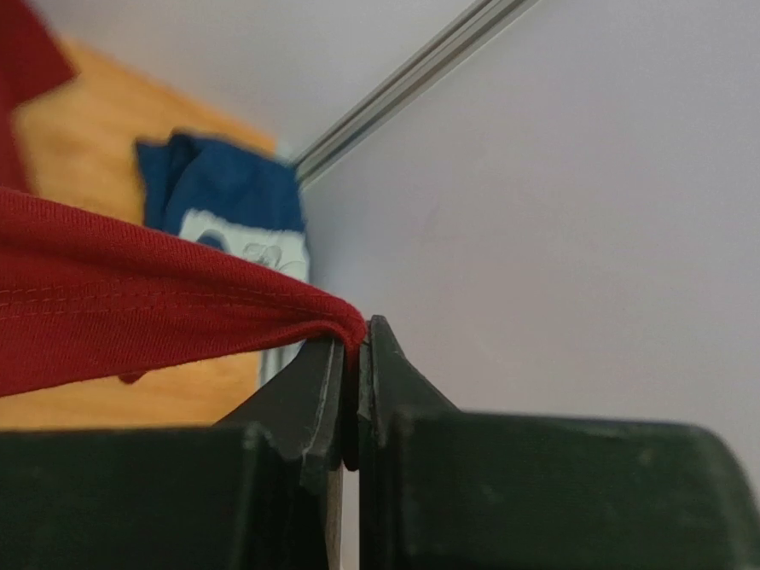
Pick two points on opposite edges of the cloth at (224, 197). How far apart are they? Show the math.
Actual span ≈ 20.0 cm
Edges: (140, 167), (305, 226)
Span in the image = √((305 − 140)² + (226 − 167)²) = 175 px
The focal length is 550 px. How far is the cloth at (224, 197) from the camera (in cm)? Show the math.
Depth = focal length × actual span / span in the image = 550 × 20.0 / 175 = 62.9 cm
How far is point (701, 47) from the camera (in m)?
0.395
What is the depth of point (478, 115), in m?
0.555
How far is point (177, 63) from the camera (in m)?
0.643
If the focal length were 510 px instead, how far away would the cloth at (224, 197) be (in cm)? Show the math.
Depth = focal length × actual span / span in the image = 510 × 20.0 / 175 = 58.3 cm
